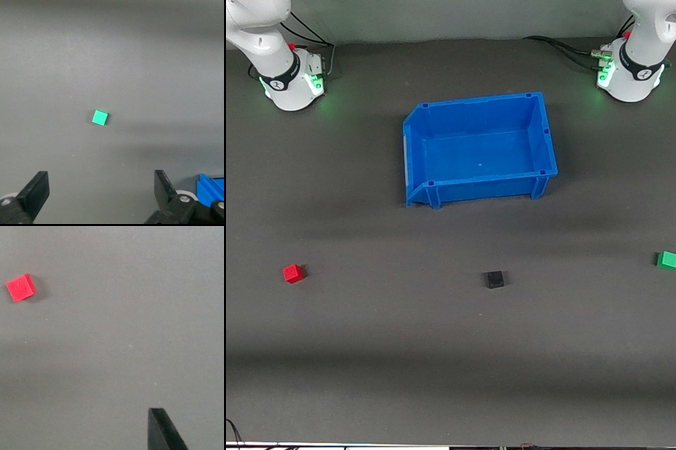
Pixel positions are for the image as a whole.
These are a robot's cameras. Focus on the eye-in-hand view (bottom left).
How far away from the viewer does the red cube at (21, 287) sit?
53.1 centimetres
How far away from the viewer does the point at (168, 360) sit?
59.7 centimetres
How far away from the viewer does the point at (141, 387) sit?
60.3 centimetres
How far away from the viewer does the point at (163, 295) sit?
56.9 centimetres
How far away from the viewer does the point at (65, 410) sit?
59.9 centimetres
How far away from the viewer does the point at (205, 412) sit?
63.0 centimetres
